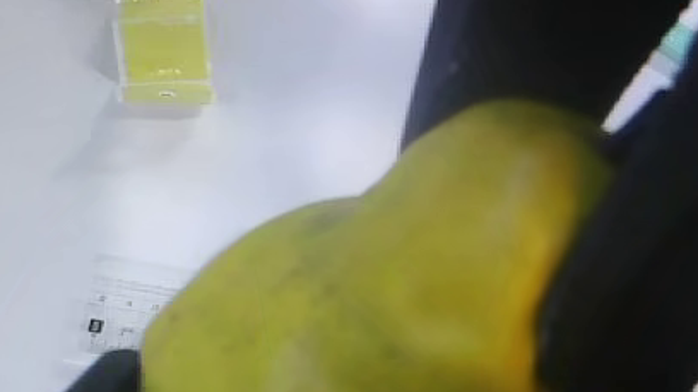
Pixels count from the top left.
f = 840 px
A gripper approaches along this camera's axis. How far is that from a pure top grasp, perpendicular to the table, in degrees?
13°.
